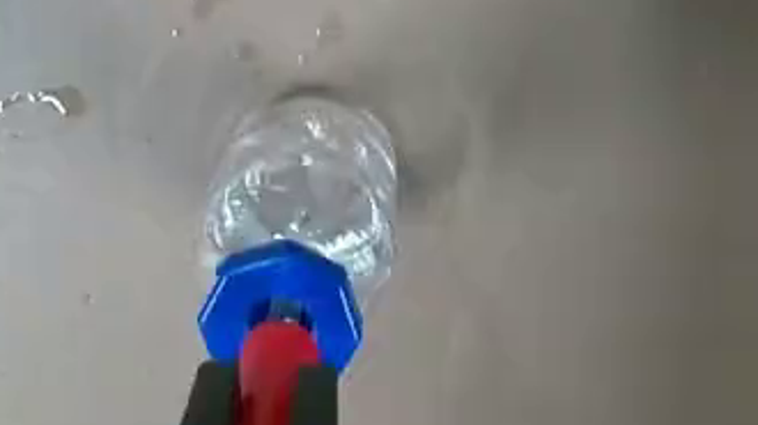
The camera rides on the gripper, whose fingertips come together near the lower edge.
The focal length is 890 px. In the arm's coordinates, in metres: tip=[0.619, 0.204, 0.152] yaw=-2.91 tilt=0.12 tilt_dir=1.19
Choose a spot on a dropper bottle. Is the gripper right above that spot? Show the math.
Dropper bottle: at (302, 198)
Going straight down, the gripper lands at: (290, 323)
Gap right in the picture ≈ -0.002 m
Gap up in the picture ≈ 0.013 m
Picture right, in the arm's axes = (cos(yaw), sin(yaw)) = (cos(-2.91), sin(-2.91)) = (-0.973, -0.230)
Picture up, in the arm's axes = (-sin(yaw), cos(yaw)) = (0.230, -0.973)
Move = gap right · picture right + gap up · picture up = -0.002 · (-0.973, -0.230) + 0.013 · (0.230, -0.973) = (0.005, -0.012) m
Target = tip + move = (0.619, 0.204) + (0.005, -0.012) = (0.624, 0.192) m
Distance to move = √(0.005² + (-0.012)²) = 0.013 m
Lined up (within 0.02 m)? 0.013 < 0.02, so yes
